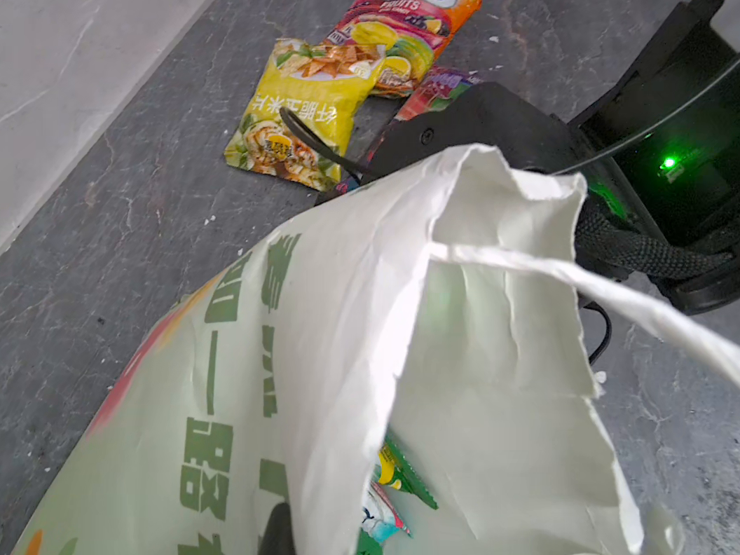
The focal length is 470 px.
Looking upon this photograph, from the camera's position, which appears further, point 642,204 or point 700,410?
point 700,410

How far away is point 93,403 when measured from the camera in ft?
1.21

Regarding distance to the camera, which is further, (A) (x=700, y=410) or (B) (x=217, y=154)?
(B) (x=217, y=154)

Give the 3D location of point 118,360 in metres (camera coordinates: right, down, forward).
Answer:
(-0.219, 0.067, 0.382)

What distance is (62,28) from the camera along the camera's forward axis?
47.6 centimetres

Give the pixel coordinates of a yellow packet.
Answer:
[299,108]

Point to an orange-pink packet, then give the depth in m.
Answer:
[403,23], 0.469 m

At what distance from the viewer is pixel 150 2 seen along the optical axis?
1.850ft

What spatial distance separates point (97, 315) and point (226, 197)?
15.9 centimetres

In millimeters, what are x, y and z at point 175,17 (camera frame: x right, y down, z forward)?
(-262, -326, 593)

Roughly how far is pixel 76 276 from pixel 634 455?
1.549 ft

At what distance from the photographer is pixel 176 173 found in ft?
1.55

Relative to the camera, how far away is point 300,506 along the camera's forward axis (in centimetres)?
8.2

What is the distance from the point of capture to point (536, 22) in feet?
1.61

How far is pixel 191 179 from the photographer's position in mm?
465

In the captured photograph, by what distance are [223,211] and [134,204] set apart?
0.11 m

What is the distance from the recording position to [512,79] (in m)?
0.46

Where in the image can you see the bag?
(286, 376)

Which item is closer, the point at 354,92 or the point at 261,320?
the point at 261,320

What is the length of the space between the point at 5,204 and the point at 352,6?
43.5cm
